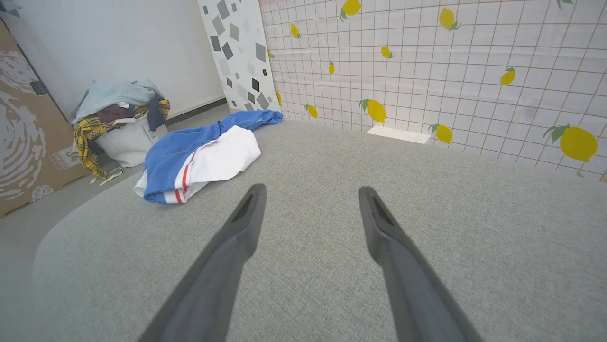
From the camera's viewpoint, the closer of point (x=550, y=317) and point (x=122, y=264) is point (x=550, y=317).
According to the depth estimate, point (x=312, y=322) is 17.5 centimeters from the camera.
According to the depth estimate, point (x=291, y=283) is 20.2 centimeters from the camera.
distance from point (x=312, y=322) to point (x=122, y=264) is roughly 22.9 centimeters
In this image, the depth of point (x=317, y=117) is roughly 115.7 centimeters.
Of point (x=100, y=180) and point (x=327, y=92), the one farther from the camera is point (x=100, y=180).
